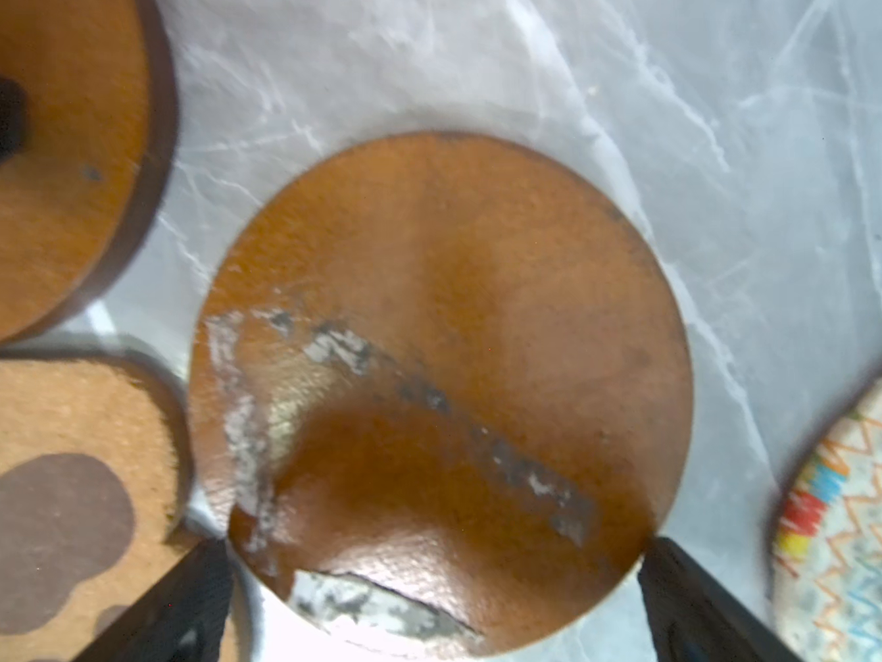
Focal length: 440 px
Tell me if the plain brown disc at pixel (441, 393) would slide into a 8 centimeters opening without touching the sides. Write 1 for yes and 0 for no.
0
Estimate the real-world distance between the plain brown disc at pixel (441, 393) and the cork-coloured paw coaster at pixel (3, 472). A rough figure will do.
The segment joining the plain brown disc at pixel (441, 393) and the cork-coloured paw coaster at pixel (3, 472) has a length of 11 centimeters.
